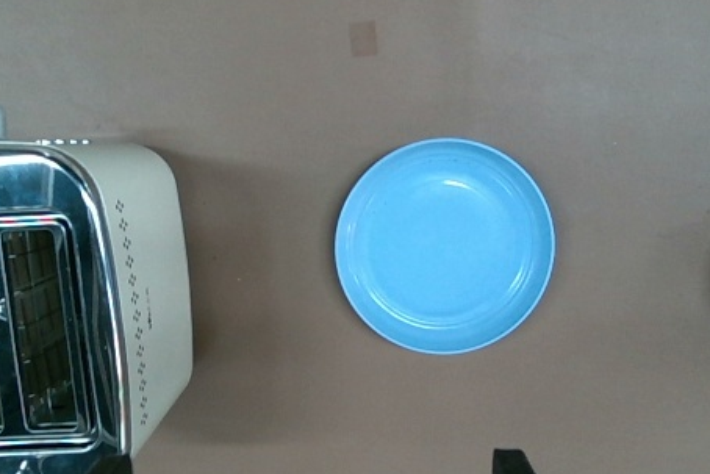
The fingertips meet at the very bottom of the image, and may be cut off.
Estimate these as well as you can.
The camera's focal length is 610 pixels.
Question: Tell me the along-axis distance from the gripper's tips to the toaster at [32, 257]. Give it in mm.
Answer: approx. 247 millimeters

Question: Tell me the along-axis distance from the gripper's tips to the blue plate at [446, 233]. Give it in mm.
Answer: approx. 399 millimeters

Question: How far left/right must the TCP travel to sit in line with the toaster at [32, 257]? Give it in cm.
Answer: left: 21 centimeters

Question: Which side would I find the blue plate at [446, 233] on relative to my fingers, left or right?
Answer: right

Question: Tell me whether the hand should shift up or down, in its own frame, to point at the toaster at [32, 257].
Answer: up

